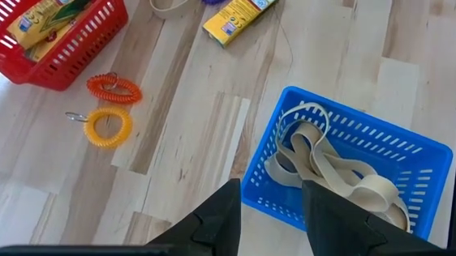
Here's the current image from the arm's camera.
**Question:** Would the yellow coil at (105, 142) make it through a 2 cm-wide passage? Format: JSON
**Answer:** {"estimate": false}

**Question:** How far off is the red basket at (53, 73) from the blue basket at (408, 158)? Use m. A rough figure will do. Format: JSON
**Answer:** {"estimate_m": 0.38}

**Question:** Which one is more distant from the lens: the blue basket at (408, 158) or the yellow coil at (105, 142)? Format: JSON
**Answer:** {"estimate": "yellow coil"}

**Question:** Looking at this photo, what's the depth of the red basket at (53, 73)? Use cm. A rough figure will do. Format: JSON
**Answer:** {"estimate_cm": 28}

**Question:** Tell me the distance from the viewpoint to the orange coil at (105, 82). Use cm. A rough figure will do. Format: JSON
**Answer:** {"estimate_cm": 31}

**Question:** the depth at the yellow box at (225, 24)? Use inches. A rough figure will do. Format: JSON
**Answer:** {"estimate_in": 12}

